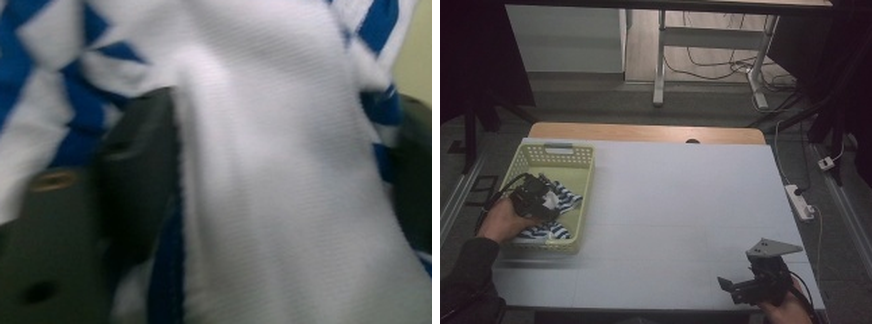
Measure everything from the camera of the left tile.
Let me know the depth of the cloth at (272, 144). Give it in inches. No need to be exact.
About 4 in.
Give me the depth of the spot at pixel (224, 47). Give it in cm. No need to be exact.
About 10 cm.
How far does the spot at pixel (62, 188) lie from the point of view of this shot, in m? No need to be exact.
About 0.08 m.
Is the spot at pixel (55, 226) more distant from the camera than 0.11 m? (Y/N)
N.
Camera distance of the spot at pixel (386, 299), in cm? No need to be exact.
About 9 cm.
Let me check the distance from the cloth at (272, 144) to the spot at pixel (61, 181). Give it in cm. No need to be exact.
About 5 cm.
